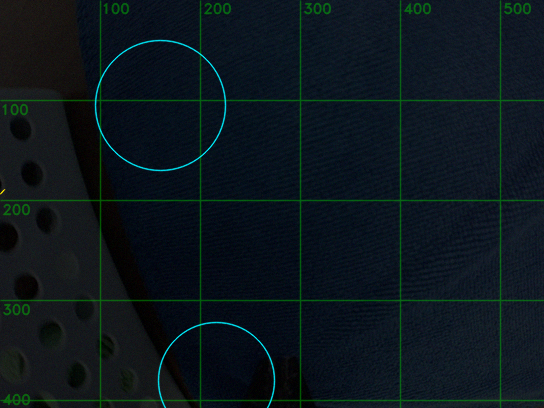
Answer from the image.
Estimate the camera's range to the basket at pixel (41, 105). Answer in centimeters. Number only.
7.9
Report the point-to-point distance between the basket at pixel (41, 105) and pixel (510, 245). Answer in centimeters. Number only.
14.7
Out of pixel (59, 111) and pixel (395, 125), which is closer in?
pixel (395, 125)
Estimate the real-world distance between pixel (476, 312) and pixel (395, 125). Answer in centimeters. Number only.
5.7
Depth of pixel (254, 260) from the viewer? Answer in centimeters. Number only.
7.9
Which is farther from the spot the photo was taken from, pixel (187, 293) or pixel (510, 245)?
pixel (187, 293)
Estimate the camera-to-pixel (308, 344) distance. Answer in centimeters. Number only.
8.3
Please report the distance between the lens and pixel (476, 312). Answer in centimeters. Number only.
6.9
